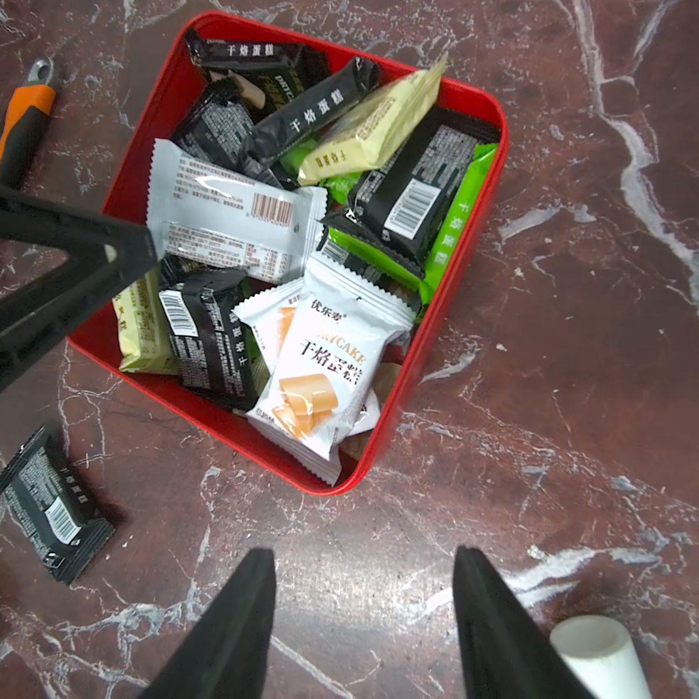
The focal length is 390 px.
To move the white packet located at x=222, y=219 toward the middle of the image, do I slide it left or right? right
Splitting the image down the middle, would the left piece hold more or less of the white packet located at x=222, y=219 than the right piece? more
